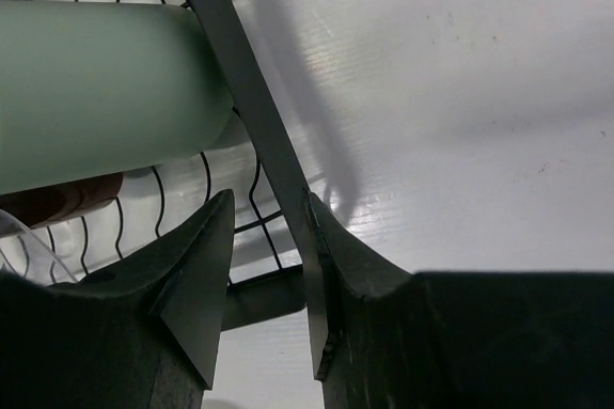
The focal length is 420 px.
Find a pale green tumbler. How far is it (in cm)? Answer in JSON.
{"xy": [52, 93], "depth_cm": 12.7}
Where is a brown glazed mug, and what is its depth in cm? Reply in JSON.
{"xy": [43, 206], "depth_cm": 21.4}
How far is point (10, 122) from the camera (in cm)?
11.7
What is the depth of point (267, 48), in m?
0.245
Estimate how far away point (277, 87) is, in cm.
24.7
